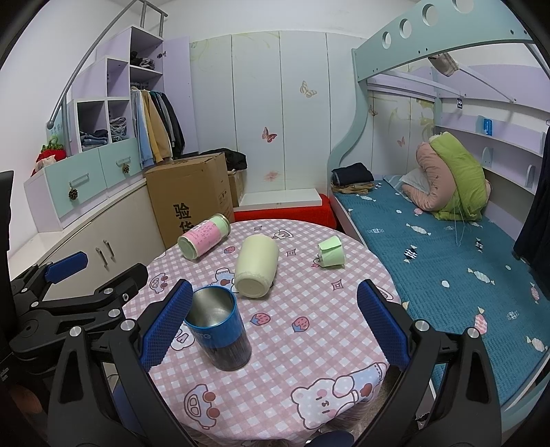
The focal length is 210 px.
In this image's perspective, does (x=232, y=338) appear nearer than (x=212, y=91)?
Yes

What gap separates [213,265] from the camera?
46.7cm

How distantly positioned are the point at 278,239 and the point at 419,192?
1319mm

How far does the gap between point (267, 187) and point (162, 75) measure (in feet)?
4.715

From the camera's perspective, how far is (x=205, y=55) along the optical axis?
1.318 meters

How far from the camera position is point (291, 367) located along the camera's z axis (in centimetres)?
23.9

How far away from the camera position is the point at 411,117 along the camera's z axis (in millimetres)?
1491

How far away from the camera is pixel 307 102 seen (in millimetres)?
1527

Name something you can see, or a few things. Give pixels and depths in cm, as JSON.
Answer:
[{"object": "pink-labelled green cup", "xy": [203, 239], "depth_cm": 48.0}, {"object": "cream cup", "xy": [256, 265], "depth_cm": 35.2}, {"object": "small green cup", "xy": [332, 254], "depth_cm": 40.2}, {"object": "blue cover", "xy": [447, 254], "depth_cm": 78.7}, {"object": "blue metal cup", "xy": [218, 328], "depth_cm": 19.3}, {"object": "round table", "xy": [309, 344], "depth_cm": 27.1}]

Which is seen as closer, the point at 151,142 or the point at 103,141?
the point at 103,141

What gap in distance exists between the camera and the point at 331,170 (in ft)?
5.748

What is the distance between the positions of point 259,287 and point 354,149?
169.4cm

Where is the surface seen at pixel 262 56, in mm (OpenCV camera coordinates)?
(-100, -1364, 1346)

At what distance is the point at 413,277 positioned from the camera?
0.715 meters

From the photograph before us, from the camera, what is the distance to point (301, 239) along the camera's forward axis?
0.539m

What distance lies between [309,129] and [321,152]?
0.226 meters

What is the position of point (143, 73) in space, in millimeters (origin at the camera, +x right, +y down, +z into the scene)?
(-1016, -1159, 1098)

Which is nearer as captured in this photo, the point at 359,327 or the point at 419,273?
the point at 359,327
